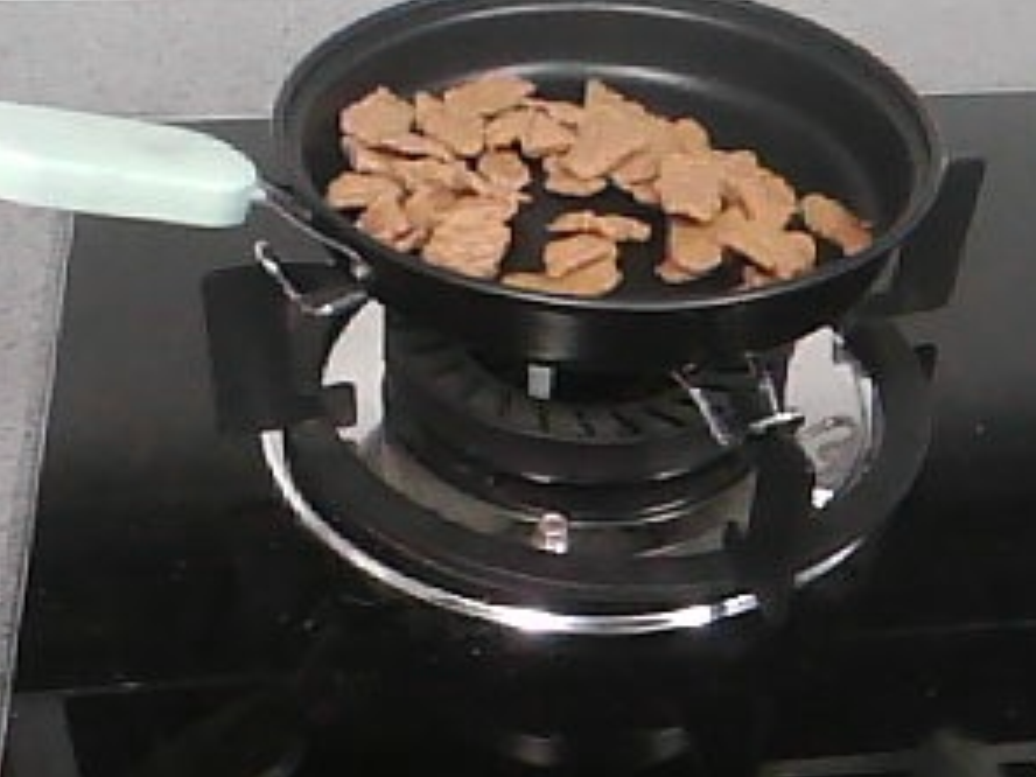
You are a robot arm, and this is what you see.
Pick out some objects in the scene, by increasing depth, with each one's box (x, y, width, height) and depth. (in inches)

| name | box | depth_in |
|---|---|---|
| brown cereal piece | [542, 234, 74, 42] | 16.0 |
| brown cereal piece | [658, 220, 66, 64] | 16.0 |
| brown cereal piece | [424, 200, 90, 80] | 16.1 |
| brown cereal piece | [714, 206, 102, 74] | 16.2 |
| brown cereal piece | [357, 189, 67, 63] | 16.2 |
| brown cereal piece | [550, 210, 101, 35] | 16.3 |
| brown cereal piece | [326, 172, 76, 38] | 16.6 |
| brown cereal piece | [798, 192, 74, 64] | 16.8 |
| brown cereal piece | [654, 150, 70, 74] | 16.9 |
| brown cereal piece | [476, 147, 56, 45] | 17.2 |
| brown cereal piece | [518, 108, 60, 50] | 17.6 |
| brown cereal piece | [340, 88, 73, 56] | 17.7 |
| brown cereal piece | [413, 94, 70, 64] | 17.9 |
| brown cereal piece | [441, 74, 95, 45] | 18.5 |

